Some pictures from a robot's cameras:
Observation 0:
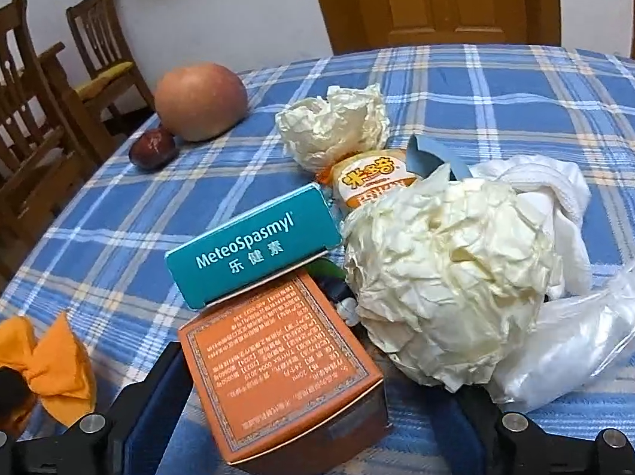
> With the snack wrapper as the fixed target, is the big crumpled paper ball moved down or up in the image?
Up
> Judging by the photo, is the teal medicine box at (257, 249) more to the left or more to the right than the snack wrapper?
Left
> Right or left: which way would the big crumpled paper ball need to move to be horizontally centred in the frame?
Left
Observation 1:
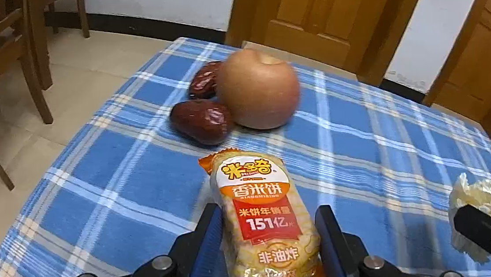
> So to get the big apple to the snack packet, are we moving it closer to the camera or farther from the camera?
Closer
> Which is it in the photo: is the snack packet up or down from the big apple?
Down
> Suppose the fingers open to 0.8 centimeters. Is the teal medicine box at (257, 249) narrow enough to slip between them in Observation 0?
No
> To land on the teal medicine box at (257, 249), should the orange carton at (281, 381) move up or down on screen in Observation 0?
Up
